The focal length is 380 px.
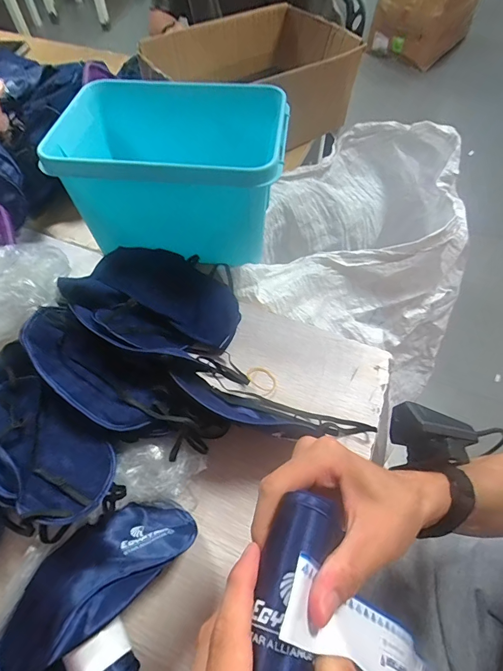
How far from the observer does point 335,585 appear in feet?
0.606

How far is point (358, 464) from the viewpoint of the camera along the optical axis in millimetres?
240

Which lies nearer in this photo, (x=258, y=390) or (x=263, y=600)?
(x=263, y=600)

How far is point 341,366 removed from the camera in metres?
0.461

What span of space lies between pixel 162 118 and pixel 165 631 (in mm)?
610

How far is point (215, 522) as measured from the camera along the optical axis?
36.9 cm

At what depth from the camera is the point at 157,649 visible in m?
0.316

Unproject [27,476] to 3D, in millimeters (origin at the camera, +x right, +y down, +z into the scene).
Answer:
(-195, 123, 334)

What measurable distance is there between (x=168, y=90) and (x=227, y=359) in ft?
1.222

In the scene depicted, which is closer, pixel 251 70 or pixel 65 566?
pixel 65 566

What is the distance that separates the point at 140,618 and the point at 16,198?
54.7 centimetres

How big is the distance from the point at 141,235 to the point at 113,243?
46 millimetres

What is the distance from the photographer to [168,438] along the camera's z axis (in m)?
0.390

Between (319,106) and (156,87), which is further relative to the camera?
(319,106)

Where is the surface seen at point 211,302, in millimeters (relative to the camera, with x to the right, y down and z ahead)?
(-50, -41, 485)

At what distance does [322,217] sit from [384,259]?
6.27 inches

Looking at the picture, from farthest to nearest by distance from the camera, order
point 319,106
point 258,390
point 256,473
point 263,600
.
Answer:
1. point 319,106
2. point 258,390
3. point 256,473
4. point 263,600

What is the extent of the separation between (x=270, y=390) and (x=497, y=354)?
52.12 inches

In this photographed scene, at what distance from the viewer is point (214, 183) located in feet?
1.399

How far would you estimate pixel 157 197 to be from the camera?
46.0 centimetres

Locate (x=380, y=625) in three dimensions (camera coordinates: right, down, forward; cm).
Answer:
(7.4, 16.7, 22.2)

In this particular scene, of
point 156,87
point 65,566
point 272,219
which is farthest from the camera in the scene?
point 272,219

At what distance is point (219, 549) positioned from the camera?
1.172ft
